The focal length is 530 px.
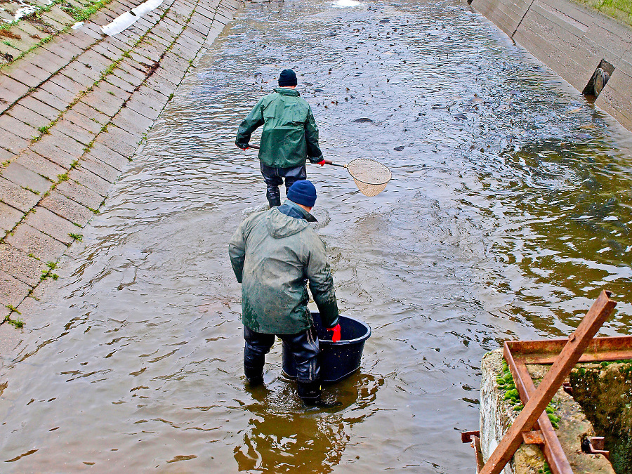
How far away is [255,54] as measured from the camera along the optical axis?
1764 cm

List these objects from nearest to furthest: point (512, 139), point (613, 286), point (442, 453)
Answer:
point (442, 453) → point (613, 286) → point (512, 139)

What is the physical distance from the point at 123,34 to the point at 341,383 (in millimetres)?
13099

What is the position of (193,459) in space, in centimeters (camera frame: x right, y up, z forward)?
(-96, -175, 417)

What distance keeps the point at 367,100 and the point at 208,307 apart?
28.8ft

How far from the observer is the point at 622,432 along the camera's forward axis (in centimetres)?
365

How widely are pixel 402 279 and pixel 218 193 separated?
3.68 meters

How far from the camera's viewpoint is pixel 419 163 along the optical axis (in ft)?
31.7

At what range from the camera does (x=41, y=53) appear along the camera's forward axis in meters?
11.1

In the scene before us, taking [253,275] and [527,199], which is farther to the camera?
[527,199]

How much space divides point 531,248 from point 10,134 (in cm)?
810

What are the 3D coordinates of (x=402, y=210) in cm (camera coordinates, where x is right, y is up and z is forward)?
(131, 41, 808)

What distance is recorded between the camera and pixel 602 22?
1386 cm

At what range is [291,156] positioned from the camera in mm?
7062

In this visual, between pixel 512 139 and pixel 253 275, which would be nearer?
pixel 253 275

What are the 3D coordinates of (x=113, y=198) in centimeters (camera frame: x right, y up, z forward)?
(-329, 63, 862)

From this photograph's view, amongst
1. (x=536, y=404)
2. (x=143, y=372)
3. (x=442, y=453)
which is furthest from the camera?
(x=143, y=372)

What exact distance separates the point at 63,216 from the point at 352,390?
16.9 ft

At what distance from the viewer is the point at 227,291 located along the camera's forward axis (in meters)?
6.32

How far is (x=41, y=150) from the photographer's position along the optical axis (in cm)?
863

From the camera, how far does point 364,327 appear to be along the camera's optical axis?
15.9 feet

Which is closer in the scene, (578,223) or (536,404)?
(536,404)

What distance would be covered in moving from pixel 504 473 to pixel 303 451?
5.66 feet
